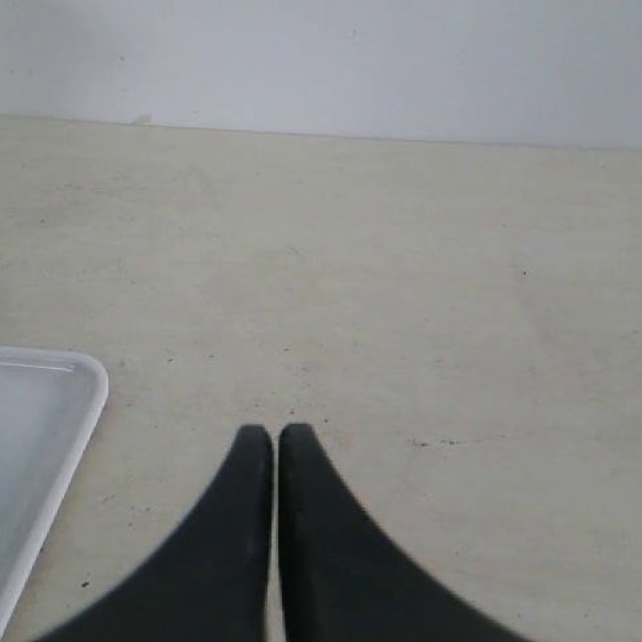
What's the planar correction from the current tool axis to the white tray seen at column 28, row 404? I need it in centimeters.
14 left, 11 down
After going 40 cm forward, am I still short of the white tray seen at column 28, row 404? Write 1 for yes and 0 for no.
0
